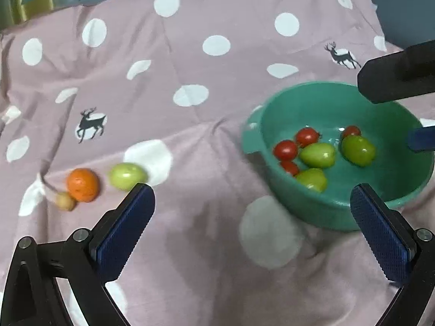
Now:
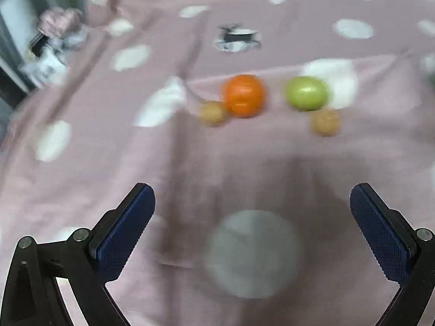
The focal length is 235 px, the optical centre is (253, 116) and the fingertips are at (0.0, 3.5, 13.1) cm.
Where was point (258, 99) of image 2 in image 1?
[91, 187]
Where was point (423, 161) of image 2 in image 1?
[226, 224]
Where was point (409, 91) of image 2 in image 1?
[215, 160]
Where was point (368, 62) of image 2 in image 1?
[181, 137]
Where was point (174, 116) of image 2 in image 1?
[39, 205]
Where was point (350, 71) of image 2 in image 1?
[165, 149]
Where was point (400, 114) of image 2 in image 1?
[205, 182]
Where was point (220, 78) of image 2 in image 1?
[65, 172]
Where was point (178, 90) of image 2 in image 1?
[40, 184]
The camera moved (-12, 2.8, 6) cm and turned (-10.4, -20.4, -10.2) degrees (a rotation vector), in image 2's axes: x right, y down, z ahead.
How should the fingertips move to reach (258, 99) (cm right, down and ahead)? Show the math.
In image 1: (91, 187)
Lens distortion: too large to triangulate
Depth by eye ~ 22.7 cm
Right of the camera = (x - centre x) * depth / focal length = (258 - 253) * 22.7 / 235 = 0.5 cm
Down from the camera = (y - centre y) * depth / focal length = (99 - 116) * 22.7 / 235 = -1.6 cm
From the fingertips = (right, down, depth) - fingertips = (0.5, -1.6, 22.7) - (0.0, 3.5, 13.1) = (0.5, -5.1, 9.6) cm
Would the fingertips close on that exact spot? no
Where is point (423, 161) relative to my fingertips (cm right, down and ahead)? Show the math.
In image 1: (226, 224)
Lens distortion: too large to triangulate
Depth by eye ~ 17.6 cm
Right of the camera ~ 16.0 cm
Down from the camera ~ 4.2 cm
From the fingertips = (right, down, depth) - fingertips = (16.0, 4.2, 17.6) - (0.0, 3.5, 13.1) = (16.0, 0.7, 4.5) cm
Would the fingertips close on that exact spot? no
